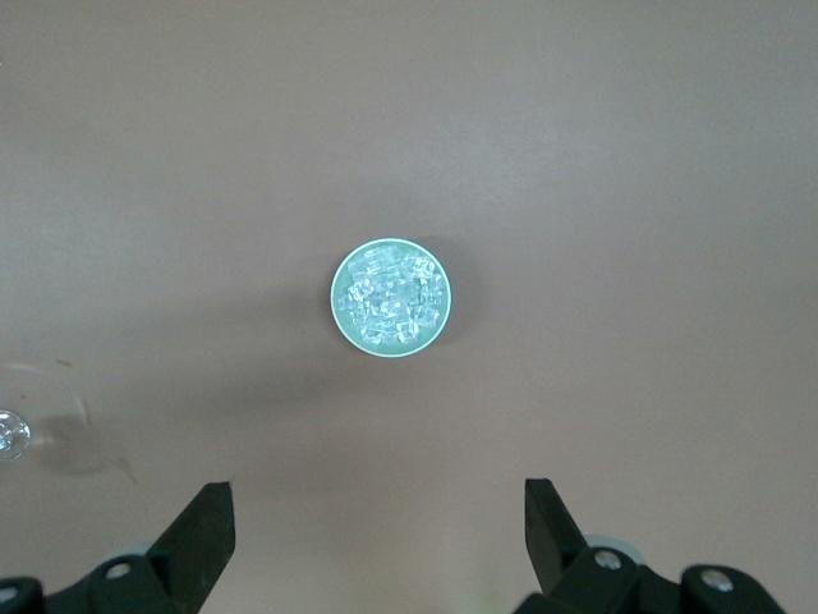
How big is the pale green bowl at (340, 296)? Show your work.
Real span ≈ 13.7 cm
Edge pixels: (330, 298), (451, 298)
Apparent span = 451 − 330 = 121 px
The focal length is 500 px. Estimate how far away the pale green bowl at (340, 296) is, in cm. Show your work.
Distance = focal length × real span / apparent span = 500 × 13.7 / 121 = 56.6 cm
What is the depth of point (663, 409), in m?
0.633
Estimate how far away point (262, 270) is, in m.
0.604
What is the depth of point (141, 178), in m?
0.585
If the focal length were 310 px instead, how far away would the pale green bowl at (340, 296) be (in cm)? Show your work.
Distance = focal length × real span / apparent span = 310 × 13.7 / 121 = 35.1 cm
